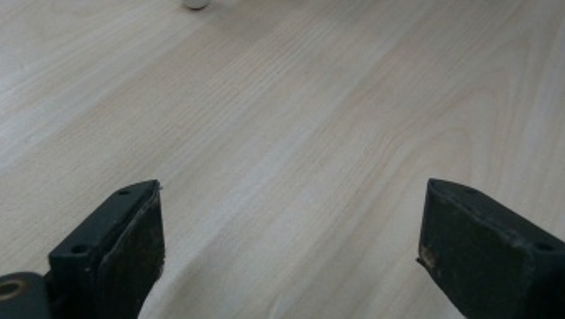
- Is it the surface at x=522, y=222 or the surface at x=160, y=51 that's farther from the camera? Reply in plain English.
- For the surface at x=522, y=222 versus the surface at x=160, y=51, the deeper object is the surface at x=160, y=51.
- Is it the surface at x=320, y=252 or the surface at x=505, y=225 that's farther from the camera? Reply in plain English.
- For the surface at x=320, y=252 versus the surface at x=505, y=225, the deeper object is the surface at x=320, y=252.
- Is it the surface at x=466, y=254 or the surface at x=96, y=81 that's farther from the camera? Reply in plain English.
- For the surface at x=466, y=254 versus the surface at x=96, y=81, the deeper object is the surface at x=96, y=81.
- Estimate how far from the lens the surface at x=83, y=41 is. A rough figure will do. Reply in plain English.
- In this image, the depth of the surface at x=83, y=41 is roughly 17 centimetres.
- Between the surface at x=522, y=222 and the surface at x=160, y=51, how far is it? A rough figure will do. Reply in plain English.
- The surface at x=160, y=51 and the surface at x=522, y=222 sit about 16 centimetres from each other.
